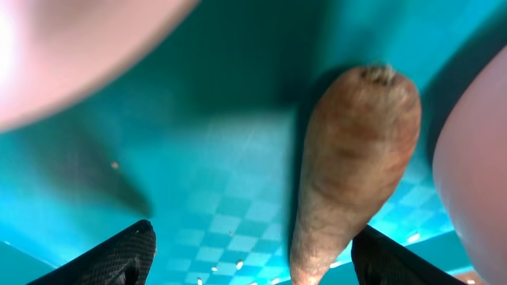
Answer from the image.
Tell the distance of the fingers tips to the carrot seen at (361, 135). Use cm.
=> 5.9 centimeters
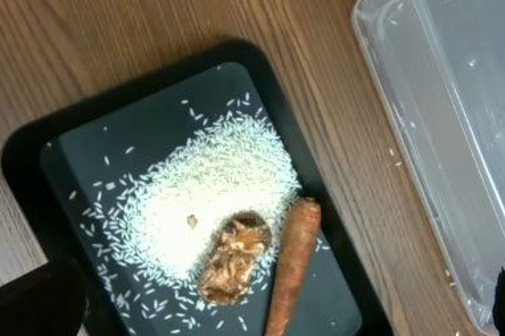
Tell the distance of the fingers tips to the black tray seen at (58, 147). Use cm.
=> 27.3 centimeters
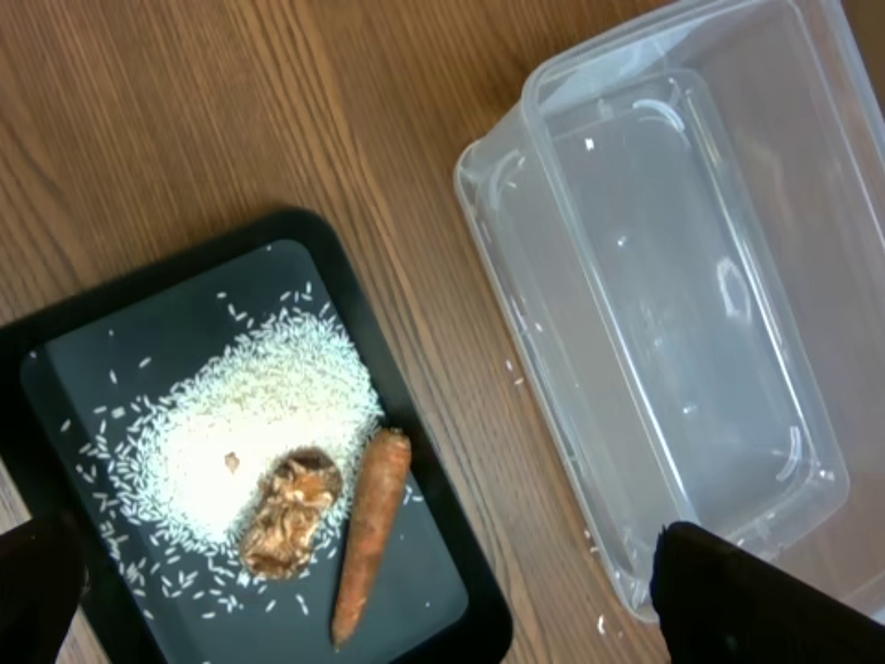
Tell the distance of the fingers tips to the carrot seen at (388, 450). Use cm.
=> 23.3 centimeters
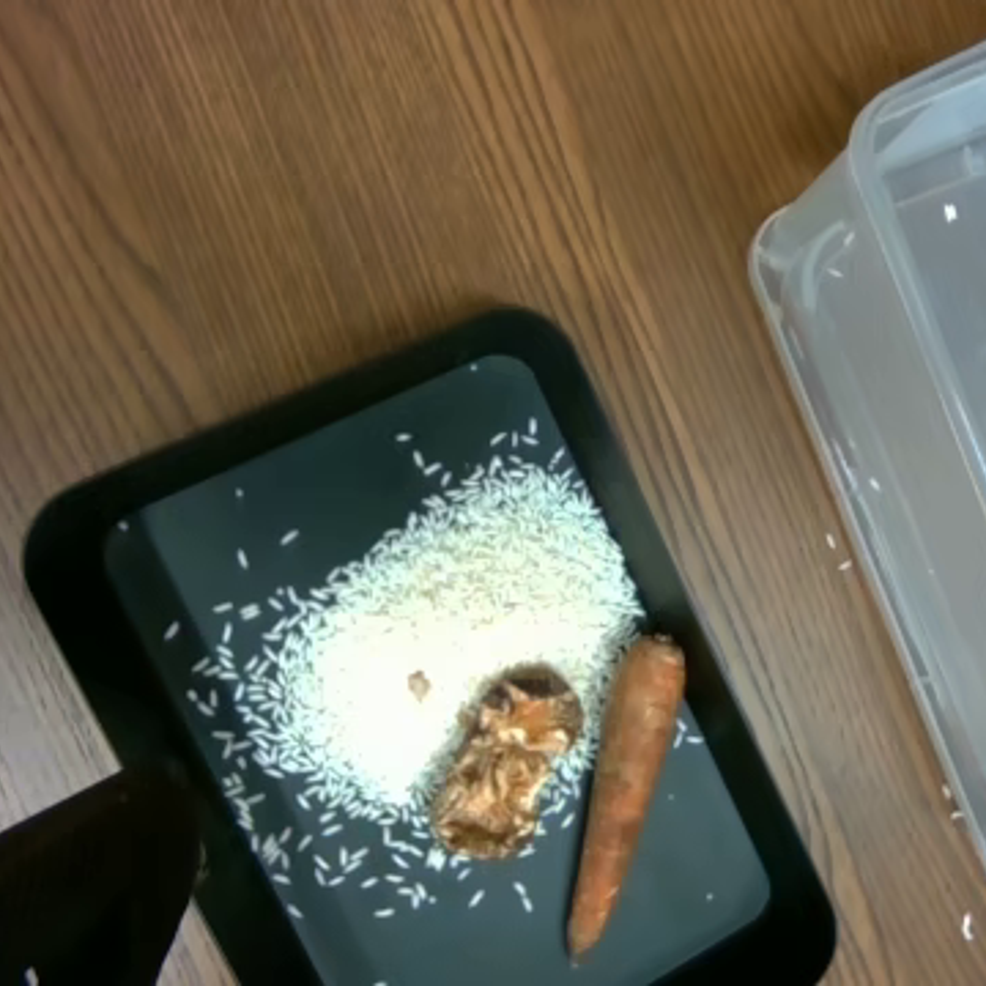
Tell the distance of the fingers tips to the black tray seen at (138, 538). Use cm.
=> 27.4 centimeters
